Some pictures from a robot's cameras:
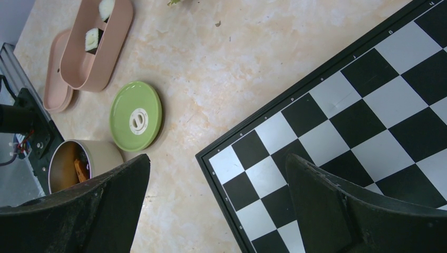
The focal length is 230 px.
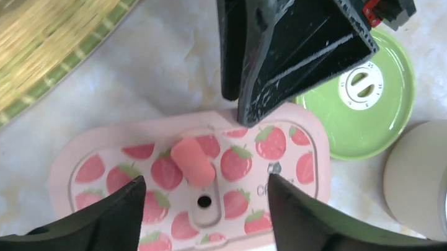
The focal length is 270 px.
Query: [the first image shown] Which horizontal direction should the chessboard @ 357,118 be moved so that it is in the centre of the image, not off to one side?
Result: Left.
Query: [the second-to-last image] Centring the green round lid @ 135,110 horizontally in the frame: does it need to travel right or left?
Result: Right.
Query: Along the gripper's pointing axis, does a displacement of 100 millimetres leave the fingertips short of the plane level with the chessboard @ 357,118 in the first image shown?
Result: No.
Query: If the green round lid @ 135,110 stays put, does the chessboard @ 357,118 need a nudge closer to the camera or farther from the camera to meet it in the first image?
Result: Farther.
